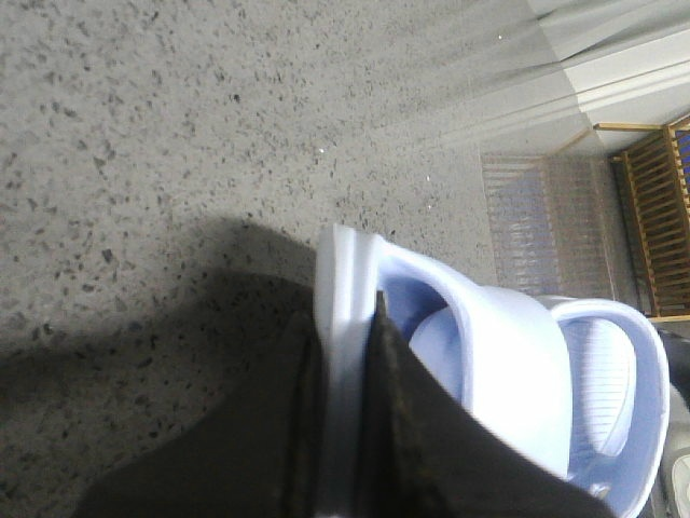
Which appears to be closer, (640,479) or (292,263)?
(292,263)

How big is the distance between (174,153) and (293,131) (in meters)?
0.060

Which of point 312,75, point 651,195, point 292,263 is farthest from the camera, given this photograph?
point 651,195

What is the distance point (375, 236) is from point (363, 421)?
0.142ft

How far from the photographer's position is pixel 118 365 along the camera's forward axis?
0.399 ft

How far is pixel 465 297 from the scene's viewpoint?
0.533 ft

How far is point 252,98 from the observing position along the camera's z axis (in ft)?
0.593

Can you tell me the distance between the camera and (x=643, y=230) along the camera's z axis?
4.089ft

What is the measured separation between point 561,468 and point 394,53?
0.217 m

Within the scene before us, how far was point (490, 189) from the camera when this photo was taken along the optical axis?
1.335ft

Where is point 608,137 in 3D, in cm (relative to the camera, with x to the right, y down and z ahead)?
(60.7, -22.5, 123.1)

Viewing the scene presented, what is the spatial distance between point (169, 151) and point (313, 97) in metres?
0.083

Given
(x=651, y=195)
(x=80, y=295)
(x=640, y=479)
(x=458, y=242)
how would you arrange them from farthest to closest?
(x=651, y=195) > (x=458, y=242) > (x=640, y=479) > (x=80, y=295)

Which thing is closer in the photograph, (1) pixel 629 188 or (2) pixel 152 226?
(2) pixel 152 226

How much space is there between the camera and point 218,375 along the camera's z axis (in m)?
0.146

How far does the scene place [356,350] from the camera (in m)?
0.115

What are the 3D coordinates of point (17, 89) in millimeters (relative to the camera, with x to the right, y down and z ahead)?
(-70, -31, 113)

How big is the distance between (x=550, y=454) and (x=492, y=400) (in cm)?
4.5

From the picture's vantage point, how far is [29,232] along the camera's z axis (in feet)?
0.362

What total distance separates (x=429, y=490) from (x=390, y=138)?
224 mm

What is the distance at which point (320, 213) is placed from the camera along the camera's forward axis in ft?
0.665

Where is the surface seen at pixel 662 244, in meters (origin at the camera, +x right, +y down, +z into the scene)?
(0.708, 0.021, 1.193)

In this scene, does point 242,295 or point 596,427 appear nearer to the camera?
point 242,295
